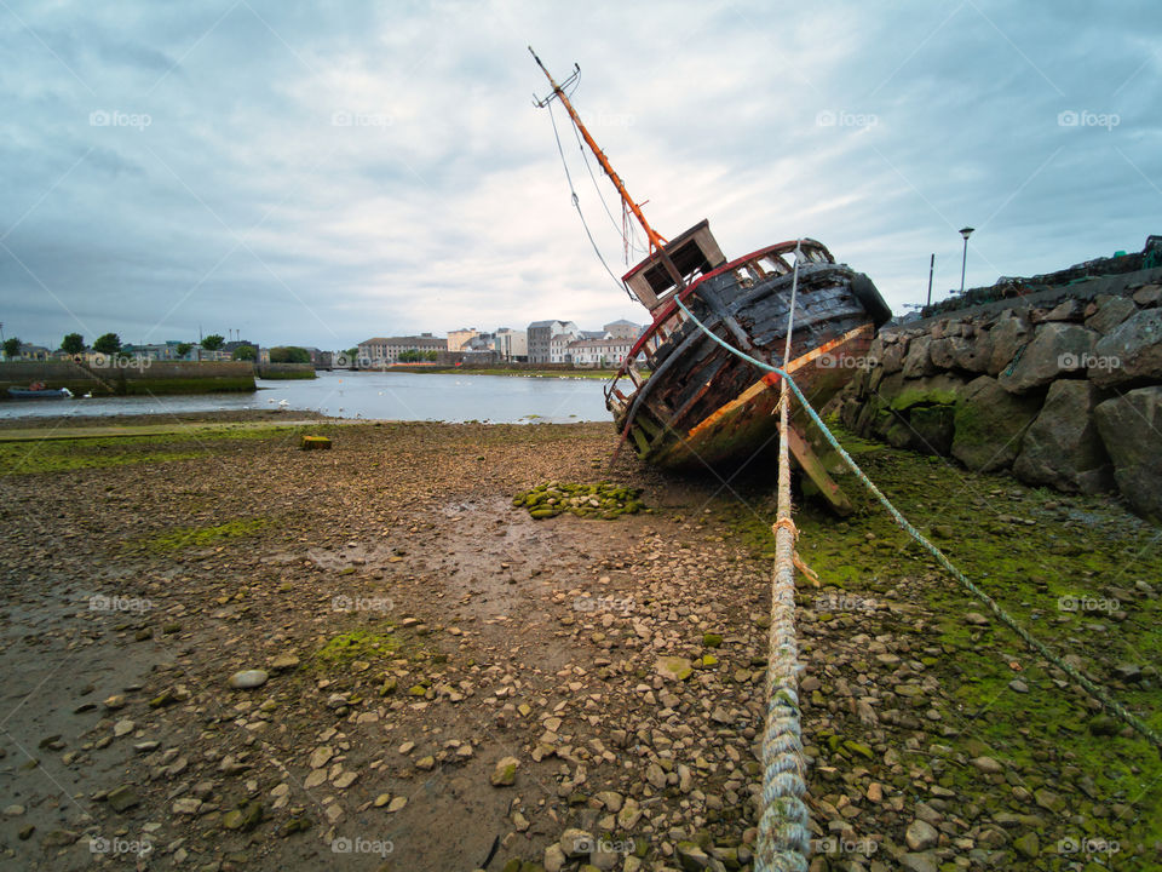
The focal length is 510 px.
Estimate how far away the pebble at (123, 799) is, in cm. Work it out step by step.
Endpoints: (109, 805), (137, 791)
Real span ≈ 21.7 cm
Apparent span = √((137 − 109)² + (805 − 791)²) = 31 px
Depth = focal length × real span / apparent span = 510 × 21.7 / 31 = 357.0 cm
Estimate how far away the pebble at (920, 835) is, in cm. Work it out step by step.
Endpoints: (905, 835), (939, 835)
Real span ≈ 20.0 cm
Apparent span = 939 − 905 = 34 px
Depth = focal length × real span / apparent span = 510 × 20.0 / 34 = 300.0 cm
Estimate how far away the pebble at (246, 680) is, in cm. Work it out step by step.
Endpoints: (228, 681), (268, 677)
Real span ≈ 37.4 cm
Apparent span = √((268 − 228)² + (681 − 677)²) = 40 px
Depth = focal length × real span / apparent span = 510 × 37.4 / 40 = 476.9 cm
